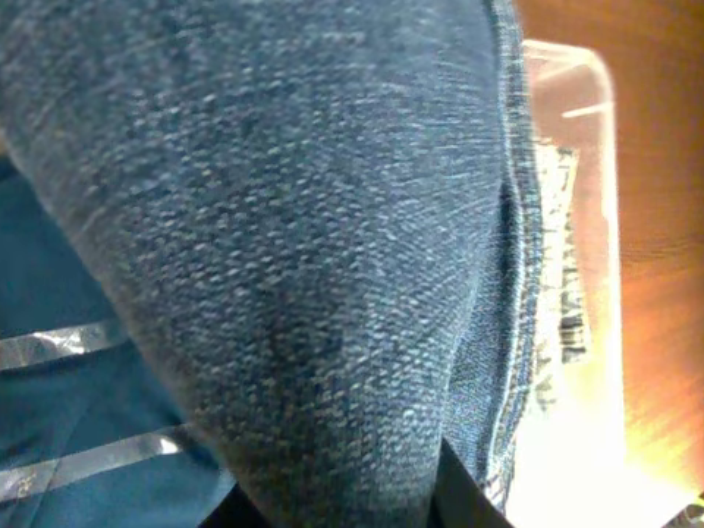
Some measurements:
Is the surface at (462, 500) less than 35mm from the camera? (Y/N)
N

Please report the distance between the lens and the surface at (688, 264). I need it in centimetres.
64.9cm

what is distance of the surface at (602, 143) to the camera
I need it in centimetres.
29.0cm

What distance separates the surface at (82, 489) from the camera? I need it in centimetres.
20.6cm

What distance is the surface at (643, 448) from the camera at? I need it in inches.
23.7in

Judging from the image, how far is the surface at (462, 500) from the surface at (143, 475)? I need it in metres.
0.201m

